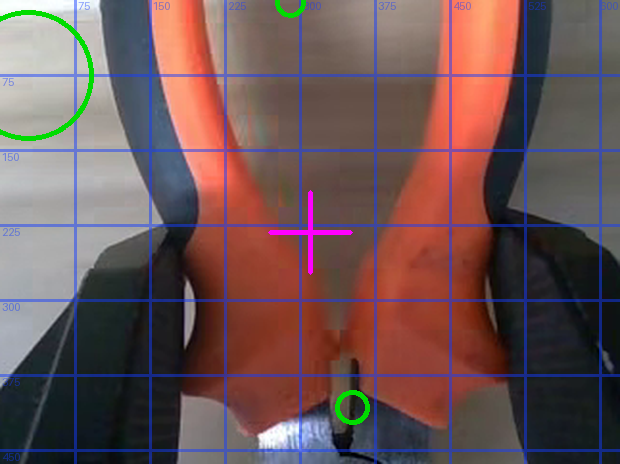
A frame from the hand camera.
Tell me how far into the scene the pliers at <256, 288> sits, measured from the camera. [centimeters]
8.9 centimeters, roughly.
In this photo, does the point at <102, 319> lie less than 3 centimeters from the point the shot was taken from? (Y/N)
N.
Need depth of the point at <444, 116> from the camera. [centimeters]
Somewhere near 8.7 centimeters.
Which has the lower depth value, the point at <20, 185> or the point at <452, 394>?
Closer: the point at <452, 394>
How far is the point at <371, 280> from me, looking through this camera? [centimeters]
9.2 centimeters.
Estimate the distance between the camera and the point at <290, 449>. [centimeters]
The camera is 9.4 centimeters from the point at <290, 449>.
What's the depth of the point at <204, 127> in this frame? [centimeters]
The point at <204, 127> sits about 8.4 centimeters away.
